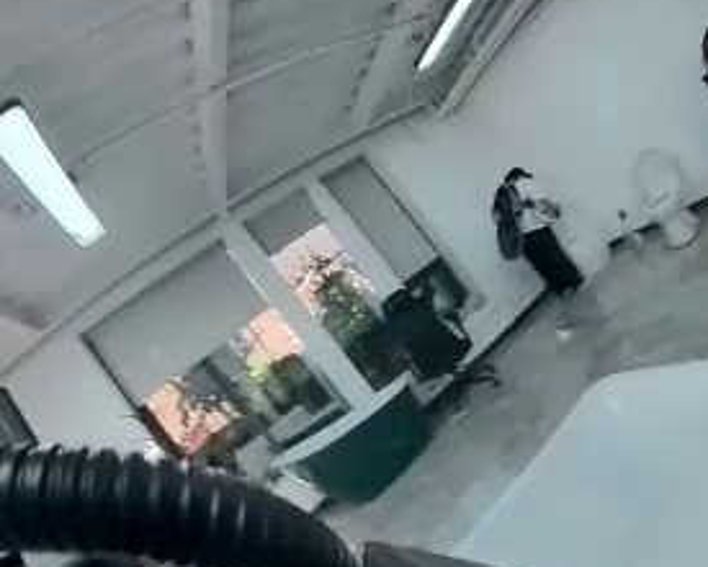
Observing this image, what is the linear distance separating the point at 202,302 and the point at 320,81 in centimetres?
224.9

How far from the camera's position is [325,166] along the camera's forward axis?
4.238 meters

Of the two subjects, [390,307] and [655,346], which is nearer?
[655,346]

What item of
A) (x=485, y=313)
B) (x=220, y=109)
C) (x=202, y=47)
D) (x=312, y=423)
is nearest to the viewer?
(x=202, y=47)

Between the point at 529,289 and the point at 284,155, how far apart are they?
10.201 feet

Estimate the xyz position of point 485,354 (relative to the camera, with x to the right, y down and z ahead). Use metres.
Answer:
(1.427, 0.736, 4.058)

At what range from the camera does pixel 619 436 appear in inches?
38.75

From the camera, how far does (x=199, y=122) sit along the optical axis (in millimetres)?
2587

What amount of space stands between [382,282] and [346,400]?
4.139 ft

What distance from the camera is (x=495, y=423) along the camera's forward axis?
259.1 cm

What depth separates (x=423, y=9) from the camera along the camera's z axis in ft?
9.486

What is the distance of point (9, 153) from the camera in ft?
4.117

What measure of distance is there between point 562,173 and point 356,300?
2786mm

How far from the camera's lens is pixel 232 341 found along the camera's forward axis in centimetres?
354.3

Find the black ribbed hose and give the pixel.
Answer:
[124, 506]

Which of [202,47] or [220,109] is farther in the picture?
[220,109]

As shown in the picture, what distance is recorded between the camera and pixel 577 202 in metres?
4.271

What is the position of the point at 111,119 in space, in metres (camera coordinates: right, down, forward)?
(-1.354, -0.985, 1.988)
